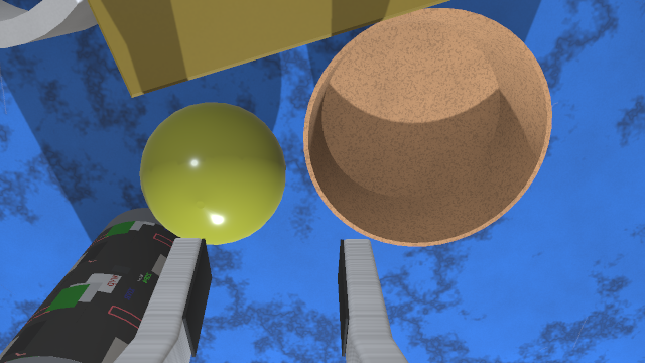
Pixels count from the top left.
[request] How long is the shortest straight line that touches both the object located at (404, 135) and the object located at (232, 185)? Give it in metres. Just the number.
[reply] 0.012
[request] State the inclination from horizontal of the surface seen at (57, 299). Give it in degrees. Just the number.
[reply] 90
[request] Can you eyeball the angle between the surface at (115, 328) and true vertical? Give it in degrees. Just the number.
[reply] 0
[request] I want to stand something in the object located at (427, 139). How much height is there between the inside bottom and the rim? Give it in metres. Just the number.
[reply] 0.035
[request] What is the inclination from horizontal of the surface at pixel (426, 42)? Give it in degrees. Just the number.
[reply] 0
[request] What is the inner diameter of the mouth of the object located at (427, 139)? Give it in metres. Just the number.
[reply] 0.097
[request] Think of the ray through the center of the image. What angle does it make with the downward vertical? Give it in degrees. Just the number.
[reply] 23
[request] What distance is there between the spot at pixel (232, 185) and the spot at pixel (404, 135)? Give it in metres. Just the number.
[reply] 0.091
